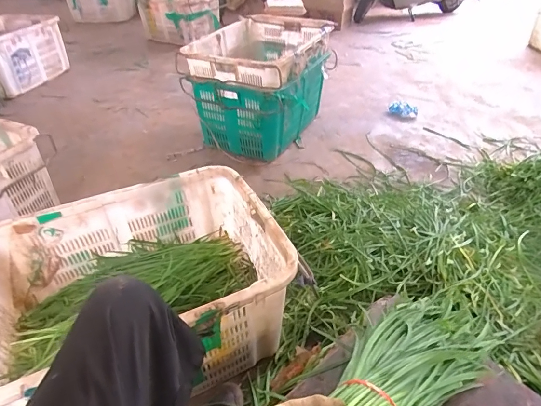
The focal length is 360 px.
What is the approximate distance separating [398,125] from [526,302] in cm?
123.6

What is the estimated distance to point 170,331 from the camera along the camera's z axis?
511 mm

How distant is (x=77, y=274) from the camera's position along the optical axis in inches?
39.94

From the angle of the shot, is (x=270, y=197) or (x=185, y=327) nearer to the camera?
(x=185, y=327)

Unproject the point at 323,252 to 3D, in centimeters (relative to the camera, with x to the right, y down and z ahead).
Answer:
(16.8, 15.6, 113.7)

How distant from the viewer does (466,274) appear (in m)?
1.056

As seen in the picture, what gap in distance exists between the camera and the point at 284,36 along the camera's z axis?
2.057m

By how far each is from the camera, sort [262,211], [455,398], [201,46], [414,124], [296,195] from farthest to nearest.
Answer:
1. [414,124]
2. [201,46]
3. [296,195]
4. [262,211]
5. [455,398]

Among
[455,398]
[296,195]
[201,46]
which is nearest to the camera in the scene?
[455,398]

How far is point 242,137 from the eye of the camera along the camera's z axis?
1.699m

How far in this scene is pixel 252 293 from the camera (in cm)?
68.8

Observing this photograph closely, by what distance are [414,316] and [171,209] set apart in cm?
69.2

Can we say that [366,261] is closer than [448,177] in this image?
Yes

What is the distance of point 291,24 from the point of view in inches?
81.40

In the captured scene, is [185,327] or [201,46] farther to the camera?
[201,46]

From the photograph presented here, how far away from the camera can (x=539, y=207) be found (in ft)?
4.164

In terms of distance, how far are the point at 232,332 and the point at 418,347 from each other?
0.371 m

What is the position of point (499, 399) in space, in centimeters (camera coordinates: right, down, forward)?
(39.0, 33.4, 61.5)

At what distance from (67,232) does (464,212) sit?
1.270 m

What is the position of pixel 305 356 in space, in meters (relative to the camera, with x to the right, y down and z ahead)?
(0.069, 0.298, 0.700)

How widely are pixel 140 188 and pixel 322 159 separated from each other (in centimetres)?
102.7

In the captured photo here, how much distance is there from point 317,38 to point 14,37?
1.711 m

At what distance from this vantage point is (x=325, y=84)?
100.38 inches
